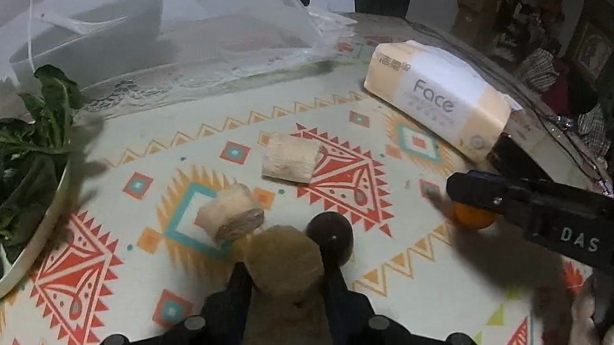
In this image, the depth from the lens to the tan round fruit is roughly 10.8 cm.
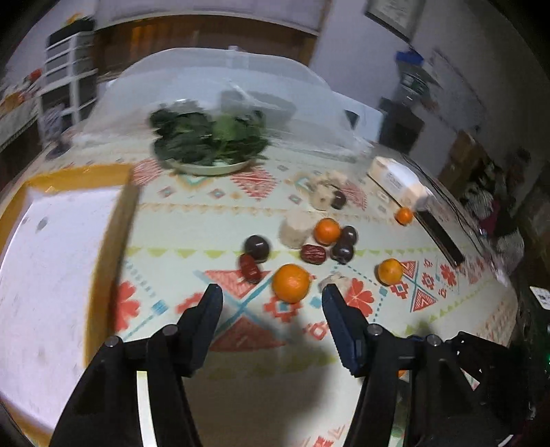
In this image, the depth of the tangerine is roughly 17.7 cm.
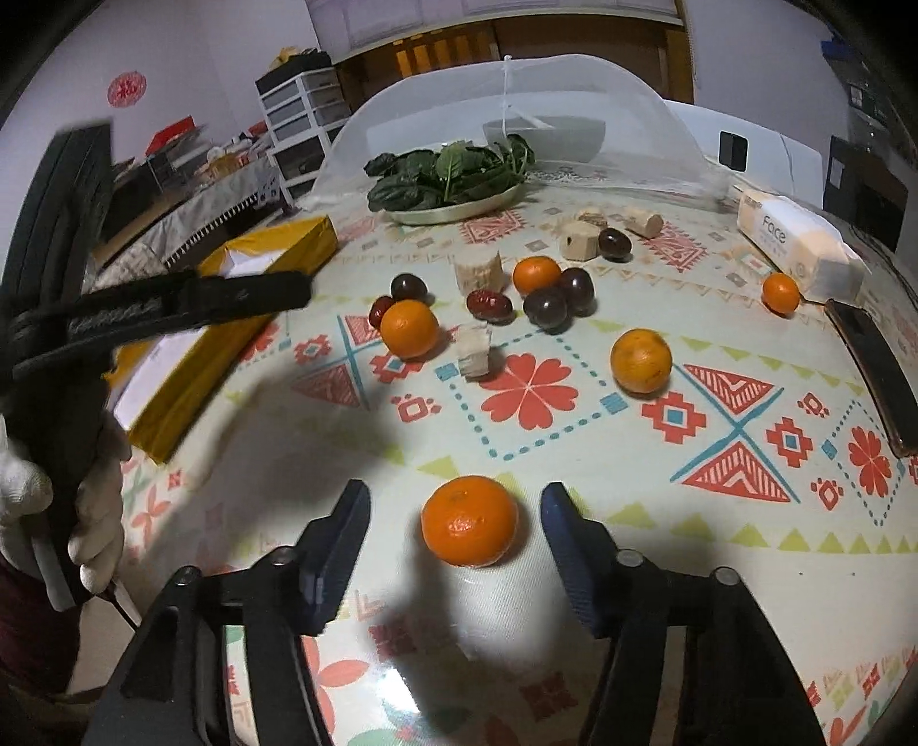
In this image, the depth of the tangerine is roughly 11.4 cm.
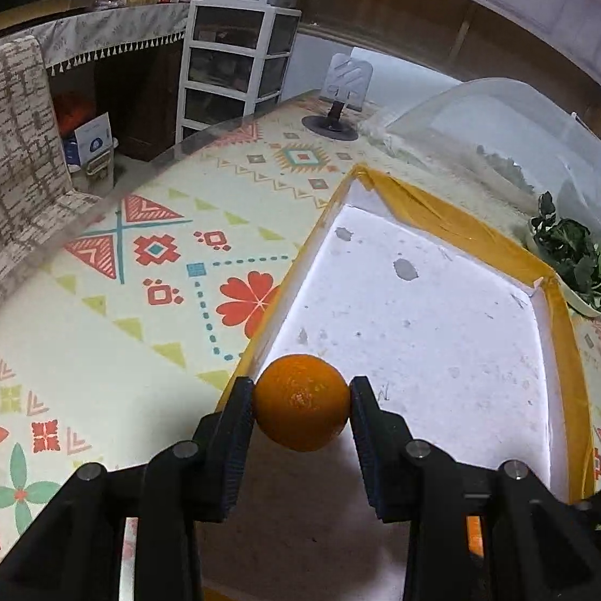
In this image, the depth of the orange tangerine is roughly 10.3 cm.
